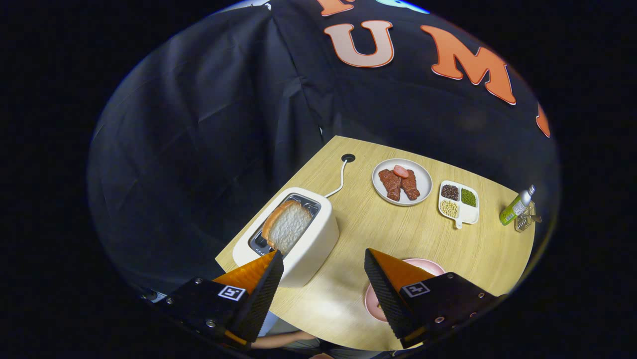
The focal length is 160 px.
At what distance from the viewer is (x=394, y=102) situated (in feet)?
1.903

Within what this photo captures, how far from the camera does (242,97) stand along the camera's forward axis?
2.093ft

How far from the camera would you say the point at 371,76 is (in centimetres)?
54.1

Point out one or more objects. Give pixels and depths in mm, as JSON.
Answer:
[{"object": "glossy white toaster", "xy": [316, 245], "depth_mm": 262}]

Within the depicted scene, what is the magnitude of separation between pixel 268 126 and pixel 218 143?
316mm

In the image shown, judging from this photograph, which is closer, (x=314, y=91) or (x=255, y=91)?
(x=255, y=91)

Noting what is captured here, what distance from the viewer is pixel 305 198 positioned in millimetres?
309

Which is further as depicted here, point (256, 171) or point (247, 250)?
point (256, 171)

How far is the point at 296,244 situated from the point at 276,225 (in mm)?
48

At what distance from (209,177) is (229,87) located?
1.709 feet

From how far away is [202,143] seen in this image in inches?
22.85

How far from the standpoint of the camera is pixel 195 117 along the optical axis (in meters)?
0.509

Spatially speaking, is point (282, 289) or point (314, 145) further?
point (314, 145)

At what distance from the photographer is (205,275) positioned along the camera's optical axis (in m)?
0.594

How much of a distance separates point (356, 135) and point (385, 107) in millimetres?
302

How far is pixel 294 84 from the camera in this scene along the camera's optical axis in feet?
2.449

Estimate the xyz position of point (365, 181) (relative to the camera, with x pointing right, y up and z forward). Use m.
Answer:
(0.142, 0.017, 0.535)

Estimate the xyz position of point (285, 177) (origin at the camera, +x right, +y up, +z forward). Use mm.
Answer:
(-244, 65, 1033)
